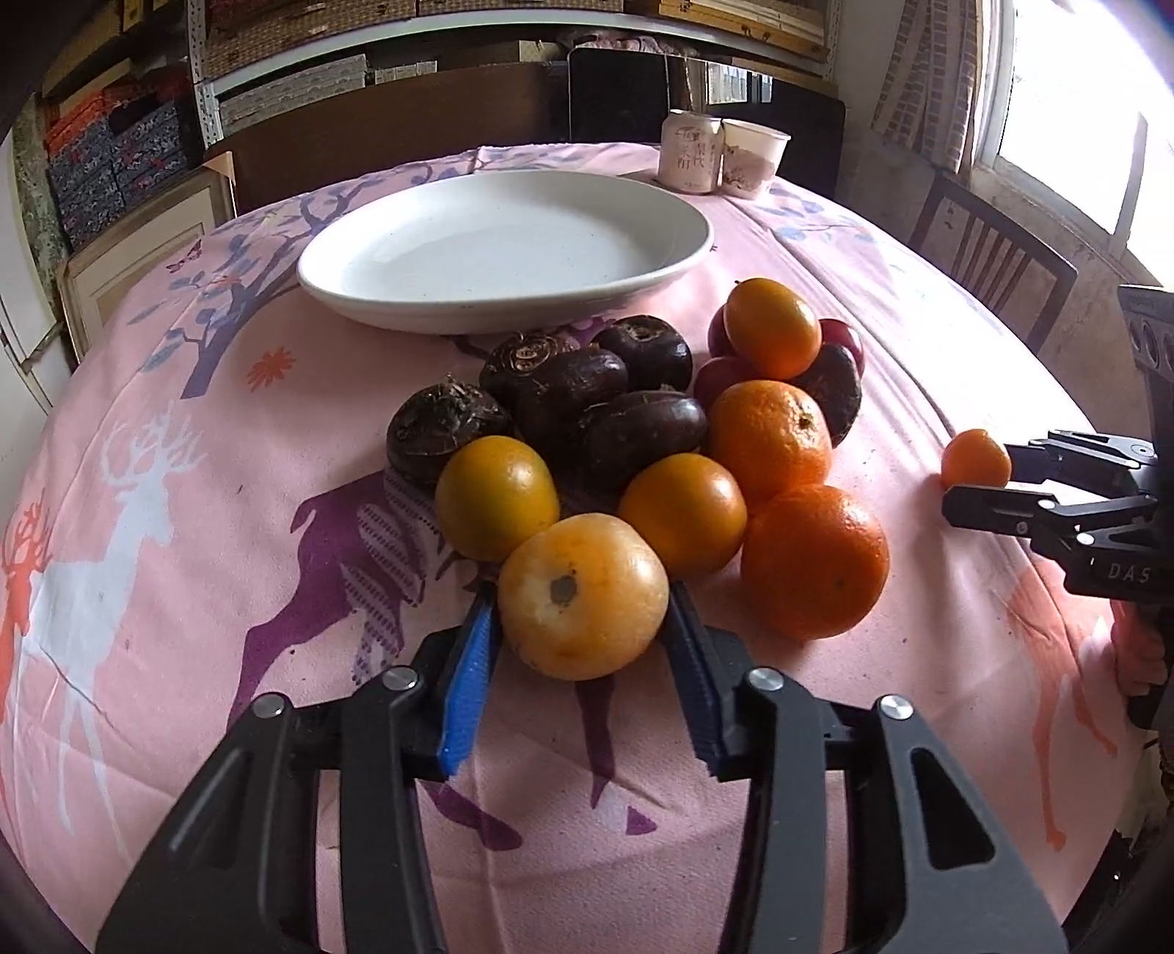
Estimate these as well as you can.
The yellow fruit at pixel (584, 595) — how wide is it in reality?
~4.2 centimeters
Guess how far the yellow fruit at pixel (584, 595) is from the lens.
~10.0 centimeters
